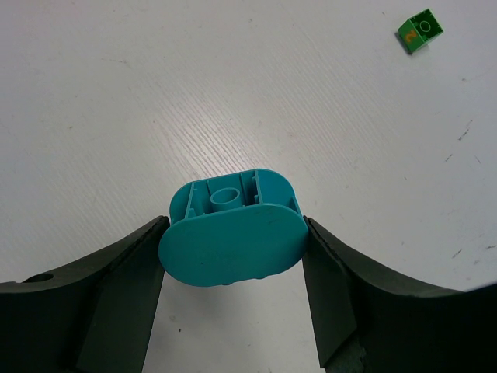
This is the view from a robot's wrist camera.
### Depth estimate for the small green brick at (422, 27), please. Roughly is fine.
About 341 millimeters.

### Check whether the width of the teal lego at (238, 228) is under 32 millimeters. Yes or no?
No.

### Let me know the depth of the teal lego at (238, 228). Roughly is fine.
About 120 millimeters.

